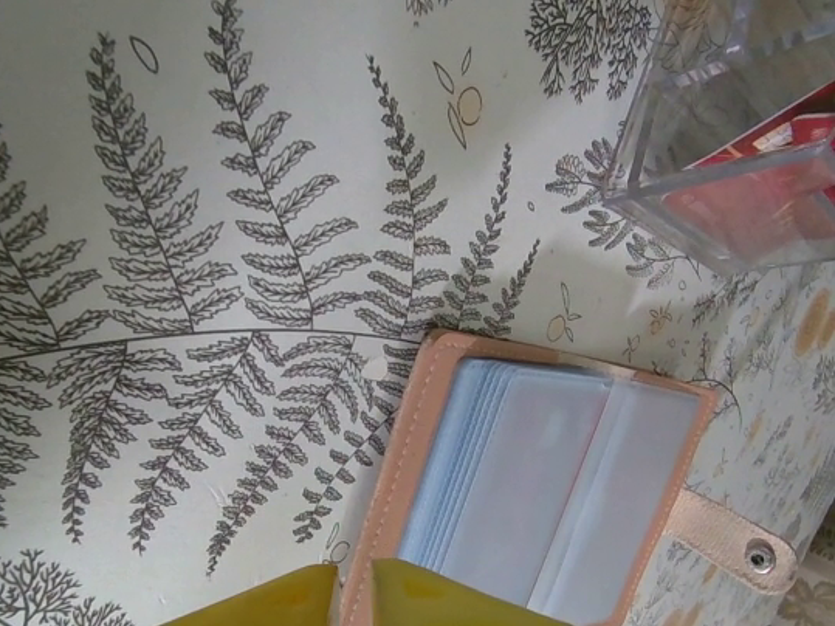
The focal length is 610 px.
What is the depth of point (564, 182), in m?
0.153
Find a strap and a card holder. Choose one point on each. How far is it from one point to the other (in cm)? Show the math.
Strap: pixel (750, 553), depth ≈ 22.0 cm
Card holder: pixel (536, 462), depth ≈ 16.3 cm
Offset in the image plane ≈ 10.7 cm
Depth offset = 22.0 - 16.3 = 5.7 cm
Total distance = √(offset in the image plane² + depth offset²) = √(10.7² + 5.7²) = 12.1 cm
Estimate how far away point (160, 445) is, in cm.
10.6
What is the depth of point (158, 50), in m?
0.085
